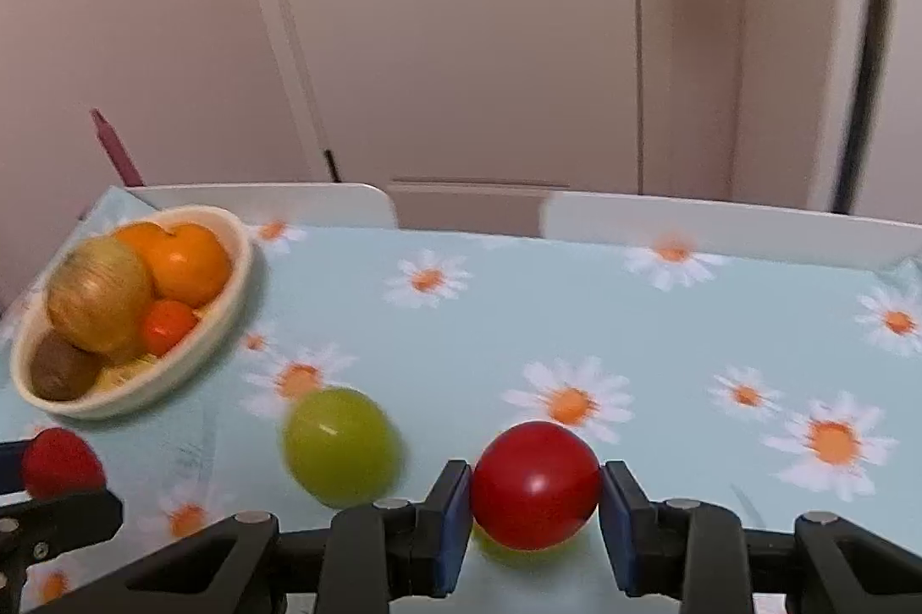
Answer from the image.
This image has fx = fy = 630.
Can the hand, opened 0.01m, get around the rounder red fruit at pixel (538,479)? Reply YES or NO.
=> NO
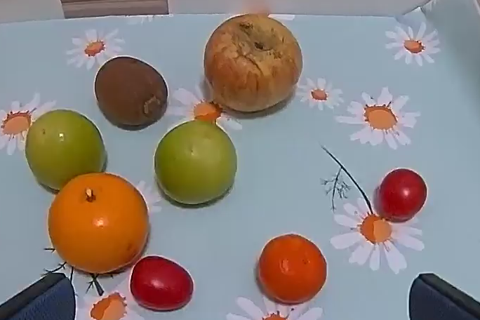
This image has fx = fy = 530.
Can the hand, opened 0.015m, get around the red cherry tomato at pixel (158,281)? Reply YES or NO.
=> NO
